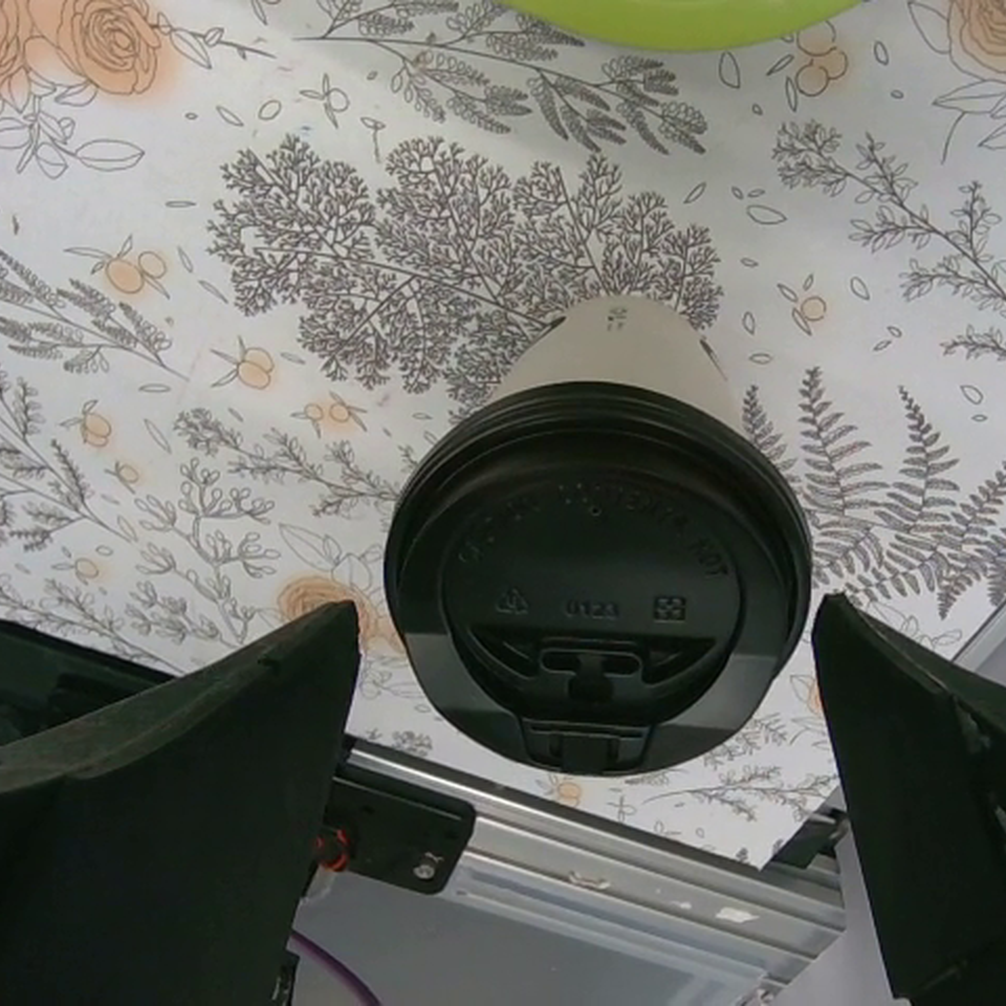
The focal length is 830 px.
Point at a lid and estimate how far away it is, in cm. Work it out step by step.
Location: (600, 575)
Edges: (386, 579), (807, 579)
Apparent size = 807 - 386 = 421 px
Actual size ≈ 8.4 cm
Distance from the camera = focal length · actual size / apparent size = 830 · 8.4 / 421 = 16.6 cm
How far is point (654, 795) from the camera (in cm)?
37.4
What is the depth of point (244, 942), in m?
0.100
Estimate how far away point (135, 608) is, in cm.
33.6
